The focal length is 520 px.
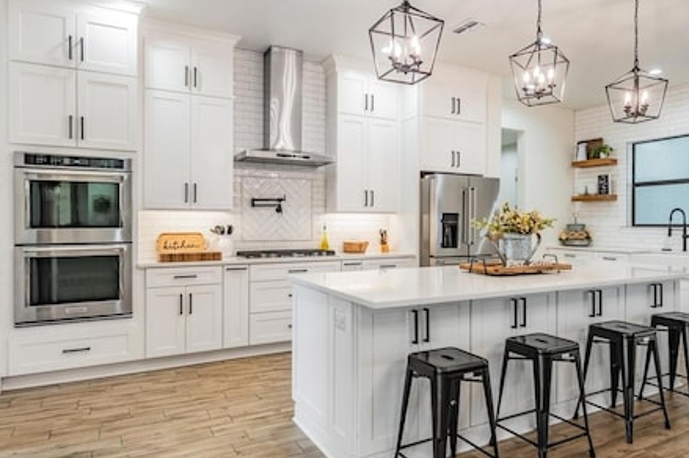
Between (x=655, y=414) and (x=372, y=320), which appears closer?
(x=372, y=320)

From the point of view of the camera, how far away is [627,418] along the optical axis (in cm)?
282

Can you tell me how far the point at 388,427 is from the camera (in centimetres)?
262

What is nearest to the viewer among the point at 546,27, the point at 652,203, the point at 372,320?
the point at 372,320

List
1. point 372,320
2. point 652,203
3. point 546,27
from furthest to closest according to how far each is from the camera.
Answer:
point 652,203, point 546,27, point 372,320

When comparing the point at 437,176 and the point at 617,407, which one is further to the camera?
the point at 437,176

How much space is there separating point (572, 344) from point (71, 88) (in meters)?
4.16

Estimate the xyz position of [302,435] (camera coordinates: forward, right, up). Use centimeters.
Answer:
(312, -24, -123)

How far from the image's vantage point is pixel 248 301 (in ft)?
16.4

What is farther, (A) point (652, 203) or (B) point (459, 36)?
(A) point (652, 203)

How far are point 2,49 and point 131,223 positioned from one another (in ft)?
5.04

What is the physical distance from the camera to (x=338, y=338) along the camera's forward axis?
271 cm

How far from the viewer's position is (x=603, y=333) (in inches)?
118

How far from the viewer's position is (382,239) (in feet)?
20.0

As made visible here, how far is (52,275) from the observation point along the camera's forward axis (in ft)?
14.2

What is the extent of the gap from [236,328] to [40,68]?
262 cm

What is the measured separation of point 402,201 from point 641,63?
121 inches

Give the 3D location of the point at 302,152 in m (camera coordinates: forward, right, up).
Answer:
(5.41, -0.42, 0.78)

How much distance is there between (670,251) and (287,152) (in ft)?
16.0

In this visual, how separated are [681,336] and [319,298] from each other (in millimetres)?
2608

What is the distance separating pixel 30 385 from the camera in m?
4.32

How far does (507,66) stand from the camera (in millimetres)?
5765

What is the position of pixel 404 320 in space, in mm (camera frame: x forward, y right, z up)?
(2634, 312, -472)
